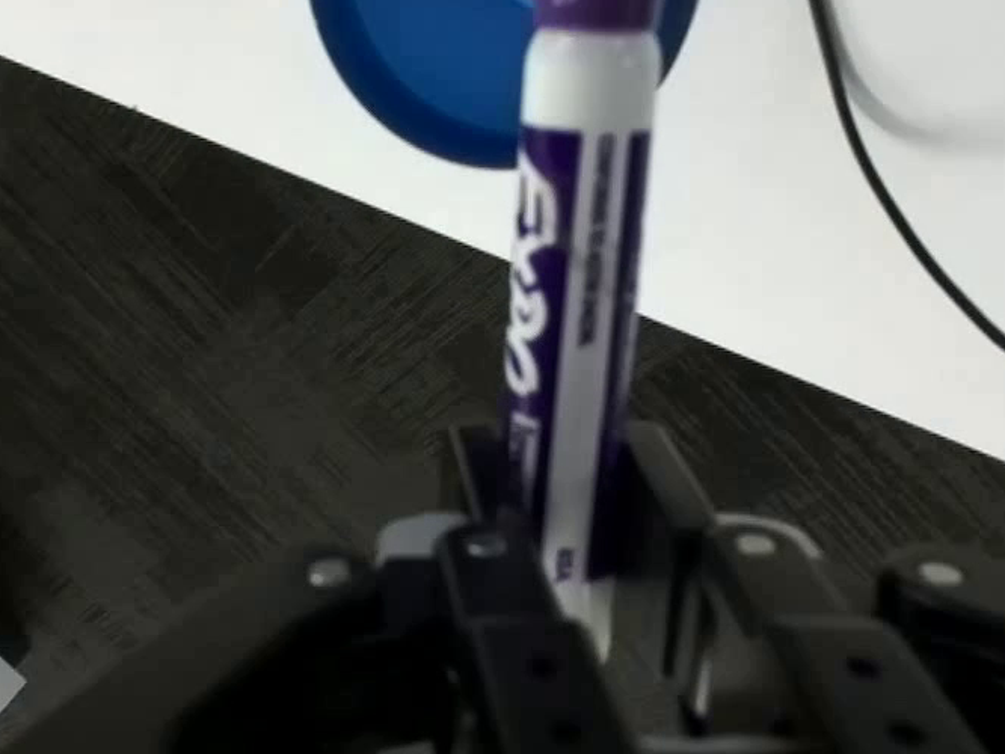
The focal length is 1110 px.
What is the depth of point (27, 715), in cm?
171.5
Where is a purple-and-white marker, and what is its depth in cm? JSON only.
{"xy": [563, 391], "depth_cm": 14.5}
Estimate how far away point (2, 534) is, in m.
1.53
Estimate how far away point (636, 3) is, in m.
0.13
